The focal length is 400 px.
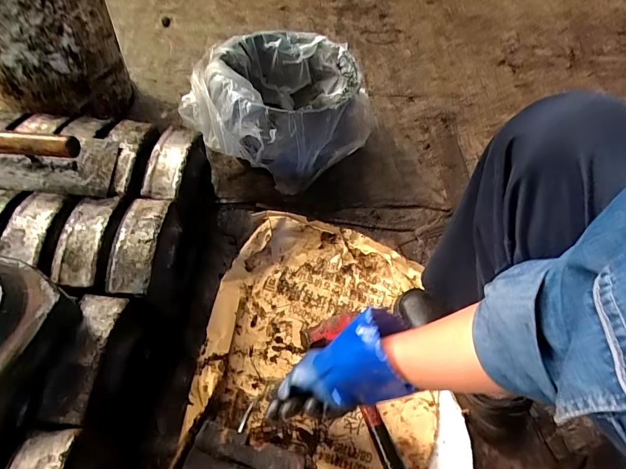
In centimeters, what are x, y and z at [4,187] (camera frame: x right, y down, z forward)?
(-48.0, -7.4, 62.8)

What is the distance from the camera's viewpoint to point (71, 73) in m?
0.81

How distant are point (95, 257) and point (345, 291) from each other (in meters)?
0.42

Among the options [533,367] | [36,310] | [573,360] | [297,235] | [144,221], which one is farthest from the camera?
[297,235]

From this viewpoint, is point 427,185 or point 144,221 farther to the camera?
point 427,185

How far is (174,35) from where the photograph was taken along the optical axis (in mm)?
1193

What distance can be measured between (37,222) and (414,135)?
769 millimetres

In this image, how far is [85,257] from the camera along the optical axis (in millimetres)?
564

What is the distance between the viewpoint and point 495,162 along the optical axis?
379 mm

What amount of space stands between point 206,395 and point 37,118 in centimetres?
54.6

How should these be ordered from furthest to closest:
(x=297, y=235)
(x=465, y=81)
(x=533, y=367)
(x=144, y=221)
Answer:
(x=465, y=81) > (x=297, y=235) > (x=144, y=221) > (x=533, y=367)

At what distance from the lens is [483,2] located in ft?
3.69

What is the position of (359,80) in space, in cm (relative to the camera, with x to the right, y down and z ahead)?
(9.2, -30.6, 80.0)

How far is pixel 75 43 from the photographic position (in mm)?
790

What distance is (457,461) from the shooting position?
24.19 inches

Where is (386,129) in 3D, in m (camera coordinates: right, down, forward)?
(0.177, -0.251, 0.964)

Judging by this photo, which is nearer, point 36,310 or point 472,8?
point 36,310

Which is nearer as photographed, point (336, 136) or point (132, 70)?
point (336, 136)

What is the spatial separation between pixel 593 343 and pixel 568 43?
1.19 m

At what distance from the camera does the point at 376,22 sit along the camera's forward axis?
1.08 meters

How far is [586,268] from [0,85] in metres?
0.99

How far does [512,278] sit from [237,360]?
46.5 centimetres

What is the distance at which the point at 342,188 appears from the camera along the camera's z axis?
0.88 m
